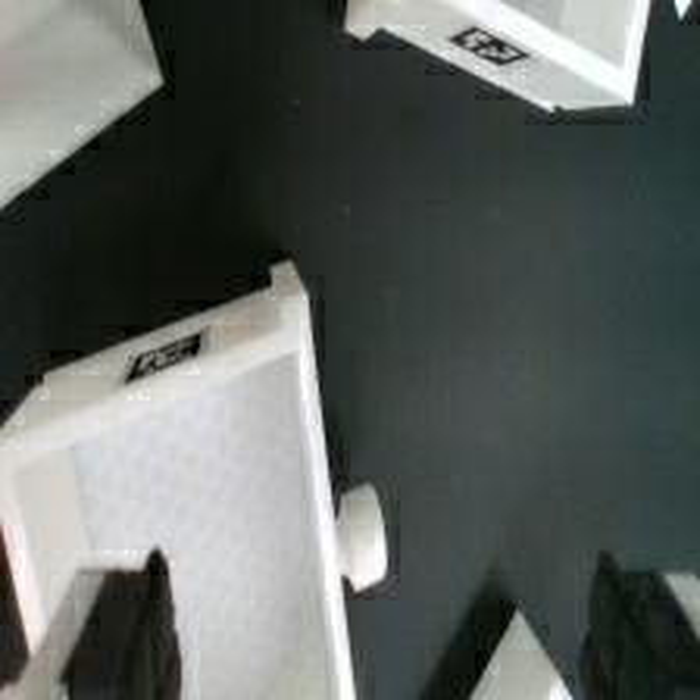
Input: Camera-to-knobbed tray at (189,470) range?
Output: 17.8 centimetres
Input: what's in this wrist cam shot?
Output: White open drawer-like boxes with black-and-white markers and some other white pieces sit on a dark surface, with dark gripper fingers at the bottom edge.
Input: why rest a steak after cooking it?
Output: Resting lets the juices redistribute so less runs out when you cut it.
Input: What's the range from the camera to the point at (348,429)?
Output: 19.1 centimetres
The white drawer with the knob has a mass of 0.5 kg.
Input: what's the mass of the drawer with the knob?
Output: Its mass is 0.5 kg.
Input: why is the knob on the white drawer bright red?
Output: It isn't red, the knob is white.
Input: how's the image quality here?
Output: It's a bit soft and low-res, with blocky compression artifacts around the edges.
